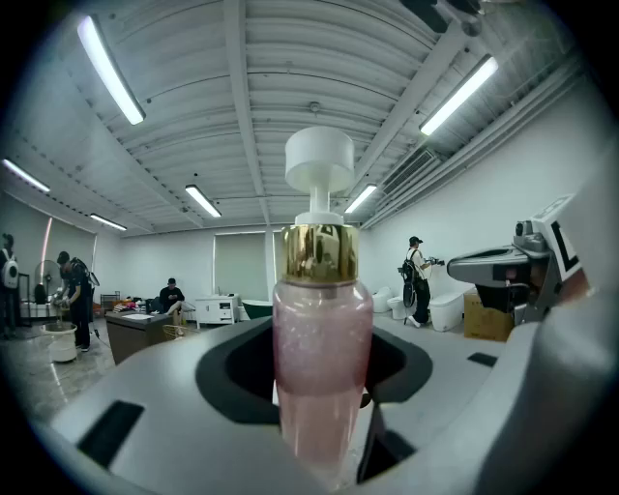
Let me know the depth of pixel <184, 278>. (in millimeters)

approximately 3230 mm

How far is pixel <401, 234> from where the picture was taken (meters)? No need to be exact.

approximately 3.31 m

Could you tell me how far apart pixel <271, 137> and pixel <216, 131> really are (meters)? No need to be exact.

approximately 0.69 m

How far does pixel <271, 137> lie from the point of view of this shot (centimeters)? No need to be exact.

approximately 158 cm

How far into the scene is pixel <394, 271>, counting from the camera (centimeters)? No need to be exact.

approximately 363 cm

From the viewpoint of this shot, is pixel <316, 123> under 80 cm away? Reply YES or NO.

NO

